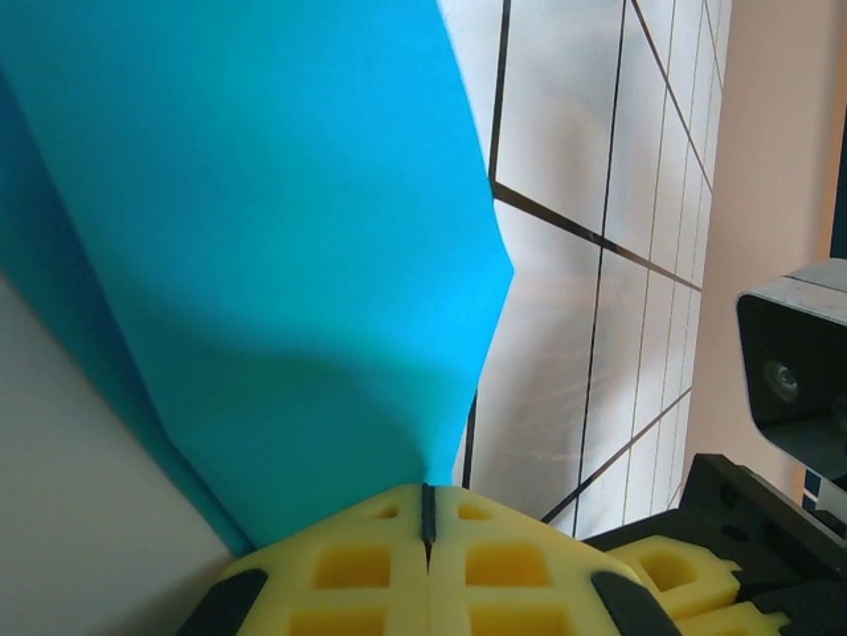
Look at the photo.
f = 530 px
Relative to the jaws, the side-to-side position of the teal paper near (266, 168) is 0.020 metres to the left.
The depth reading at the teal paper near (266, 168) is 0.061 metres.
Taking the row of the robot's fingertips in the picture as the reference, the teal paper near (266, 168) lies above it.
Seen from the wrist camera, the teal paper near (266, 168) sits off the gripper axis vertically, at 0.061 metres up.
